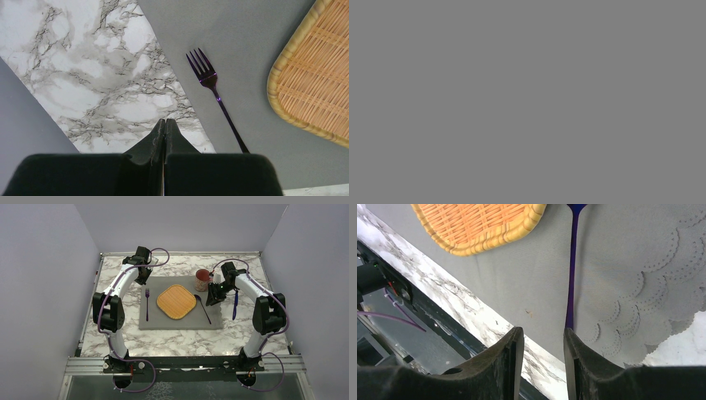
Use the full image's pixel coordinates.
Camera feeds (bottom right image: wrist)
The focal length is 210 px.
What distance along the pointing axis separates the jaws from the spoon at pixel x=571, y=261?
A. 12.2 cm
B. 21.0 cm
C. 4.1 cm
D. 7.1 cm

D.

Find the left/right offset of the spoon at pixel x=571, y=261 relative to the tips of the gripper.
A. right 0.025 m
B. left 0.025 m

A.

